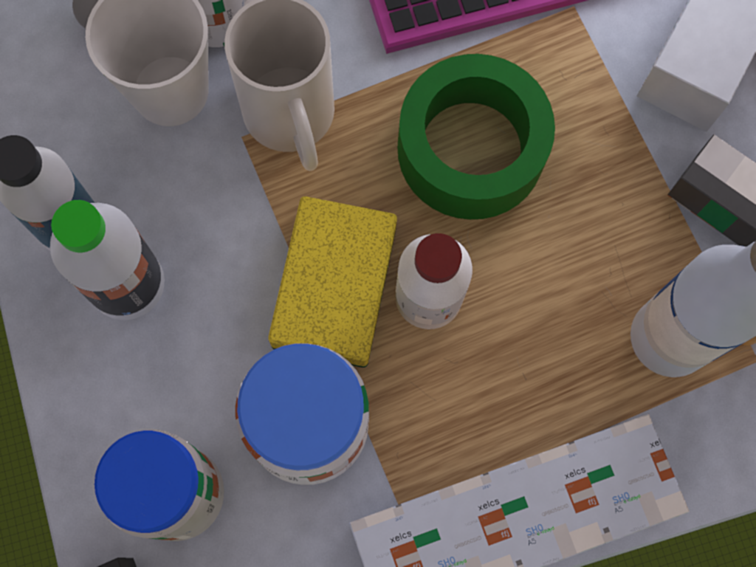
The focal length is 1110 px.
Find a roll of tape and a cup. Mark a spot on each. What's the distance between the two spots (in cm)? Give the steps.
Roll of tape: at (492, 92), depth ≈ 82.6 cm
Cup: at (153, 55), depth ≈ 84.7 cm
Offset in the image plane ≈ 26.0 cm
Depth offset = 84.7 - 82.6 = 2.1 cm
Straight-line distance = √(offset in the image plane² + depth offset²) = √(26.0² + 2.1²) = 26.1 cm
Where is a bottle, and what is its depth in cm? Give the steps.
Position in the image: (433, 280)
Edge pixels: (398, 272), (467, 289)
Span in the image = √((467 - 398)² + (289 - 272)²) = 71 px
Real span ≈ 4.7 cm
Distance from the camera = focal length × real span / span in the image = 1110 × 4.7 / 71 = 73.5 cm
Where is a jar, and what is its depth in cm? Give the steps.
Position in the image: (303, 413)
Edge pixels: (235, 414), (368, 414)
Span in the image = 368 - 235 = 133 px
Real span ≈ 8.5 cm
Distance from the camera = focal length × real span / span in the image = 1110 × 8.5 / 133 = 70.9 cm
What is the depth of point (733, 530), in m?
1.624
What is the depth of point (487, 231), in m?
0.827
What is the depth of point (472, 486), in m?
0.714
